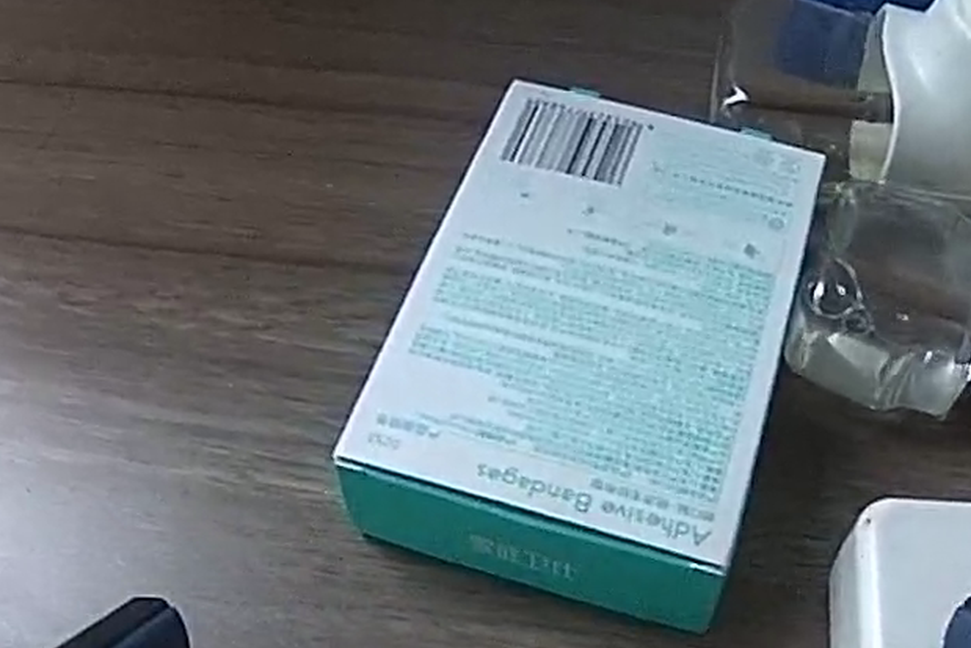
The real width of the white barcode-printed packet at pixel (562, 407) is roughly 2.7 inches.
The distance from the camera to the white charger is 7.5 inches.
